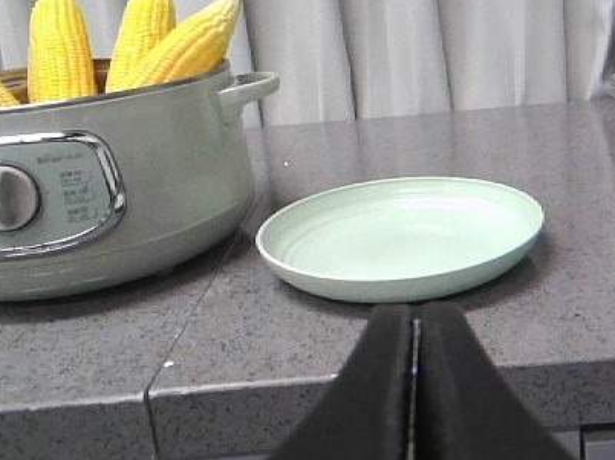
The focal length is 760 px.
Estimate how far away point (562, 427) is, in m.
0.403
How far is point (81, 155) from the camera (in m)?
0.458
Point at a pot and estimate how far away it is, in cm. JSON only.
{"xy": [78, 194], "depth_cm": 46.0}
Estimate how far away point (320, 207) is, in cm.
58.6
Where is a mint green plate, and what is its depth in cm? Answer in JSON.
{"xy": [415, 239], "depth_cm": 54.7}
